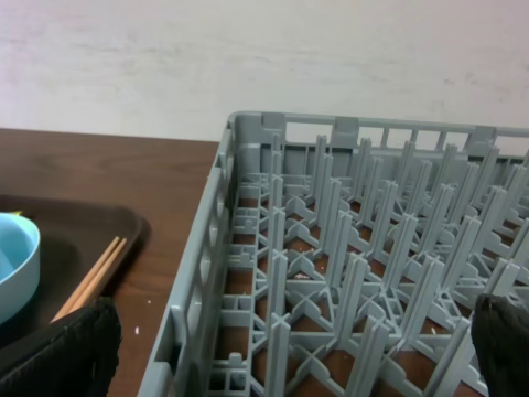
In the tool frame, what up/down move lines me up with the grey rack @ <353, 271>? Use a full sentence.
The TCP, moving up or down in the gripper frame to center on the grey rack @ <353, 271>, needs to go 81 mm down.
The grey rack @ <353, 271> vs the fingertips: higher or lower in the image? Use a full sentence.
The grey rack @ <353, 271> is higher in the image.
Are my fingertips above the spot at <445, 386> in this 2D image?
Yes.
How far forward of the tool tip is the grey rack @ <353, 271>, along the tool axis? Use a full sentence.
The gripper's remaining advance to be level with the grey rack @ <353, 271> is 136 mm.
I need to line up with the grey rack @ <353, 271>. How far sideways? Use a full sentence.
Laterally, the grey rack @ <353, 271> lies away from the gripper tips by 45 mm to the right.
